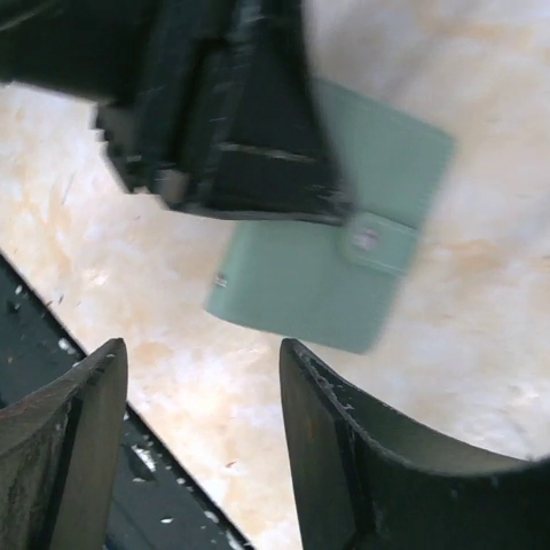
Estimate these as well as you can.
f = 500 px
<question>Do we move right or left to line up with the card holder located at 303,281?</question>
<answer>right</answer>
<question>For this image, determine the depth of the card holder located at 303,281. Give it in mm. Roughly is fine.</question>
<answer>214 mm</answer>
